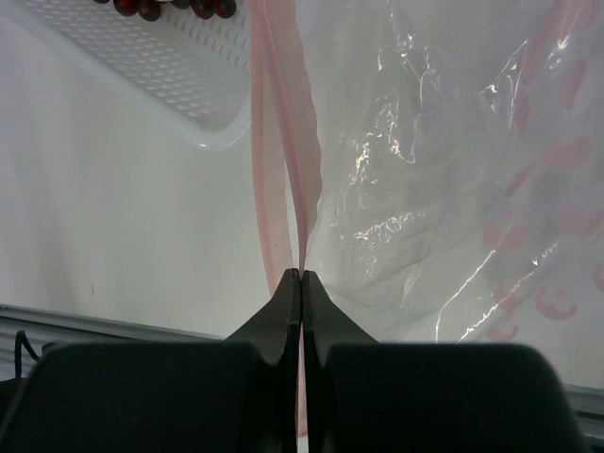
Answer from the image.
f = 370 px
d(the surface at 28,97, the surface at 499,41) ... 51.4 cm
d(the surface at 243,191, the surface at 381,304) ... 17.2 cm
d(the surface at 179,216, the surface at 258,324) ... 34.3 cm
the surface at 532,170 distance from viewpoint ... 27.7 cm
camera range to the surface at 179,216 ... 40.7 cm
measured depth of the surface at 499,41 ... 26.5 cm
